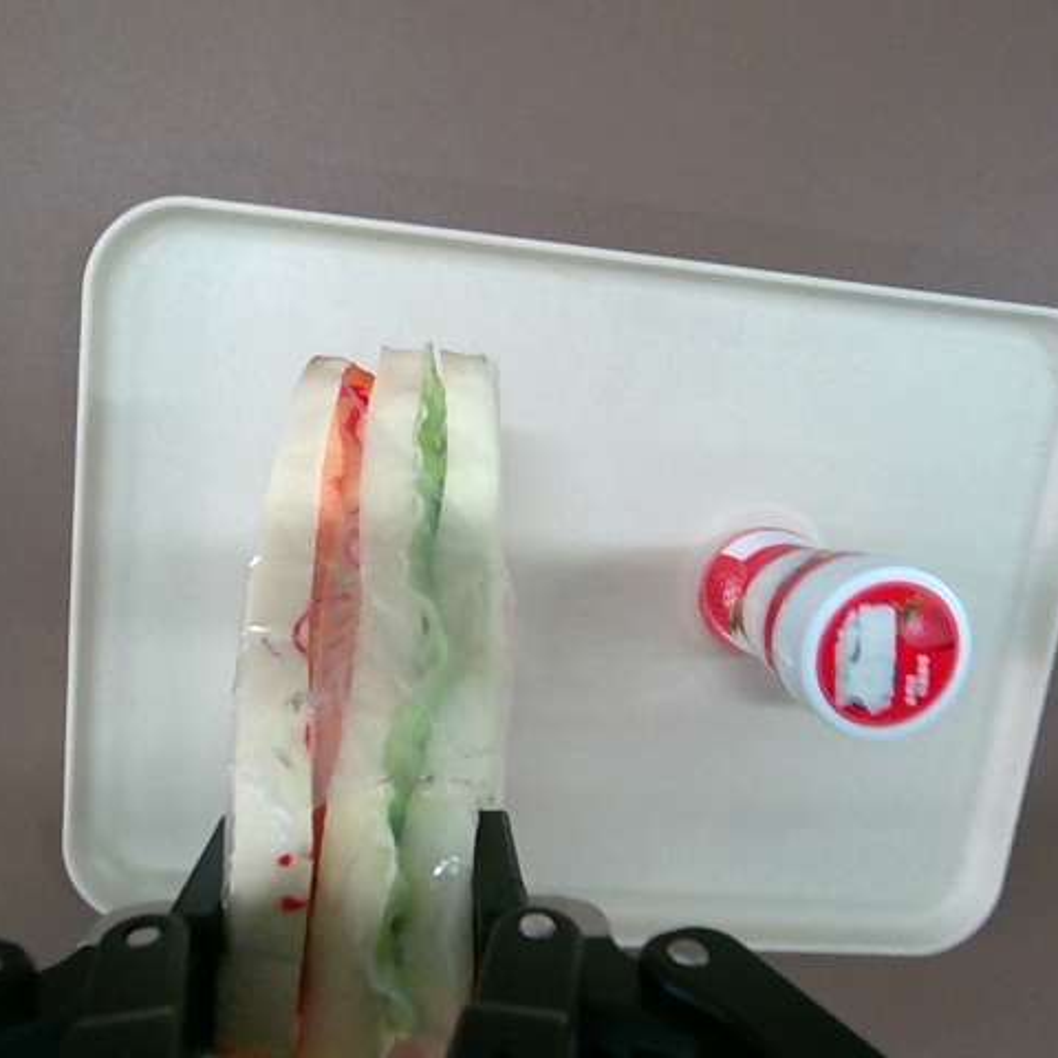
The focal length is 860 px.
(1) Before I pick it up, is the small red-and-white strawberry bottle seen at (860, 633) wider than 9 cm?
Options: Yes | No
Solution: No
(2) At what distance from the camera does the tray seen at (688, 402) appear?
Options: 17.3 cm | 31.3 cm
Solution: 31.3 cm
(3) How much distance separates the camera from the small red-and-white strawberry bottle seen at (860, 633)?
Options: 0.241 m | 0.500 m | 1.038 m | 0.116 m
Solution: 0.241 m
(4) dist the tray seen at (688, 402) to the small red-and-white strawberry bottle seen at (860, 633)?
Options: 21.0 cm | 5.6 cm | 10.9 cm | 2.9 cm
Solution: 10.9 cm
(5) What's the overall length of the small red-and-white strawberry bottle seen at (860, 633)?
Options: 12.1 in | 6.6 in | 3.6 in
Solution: 3.6 in
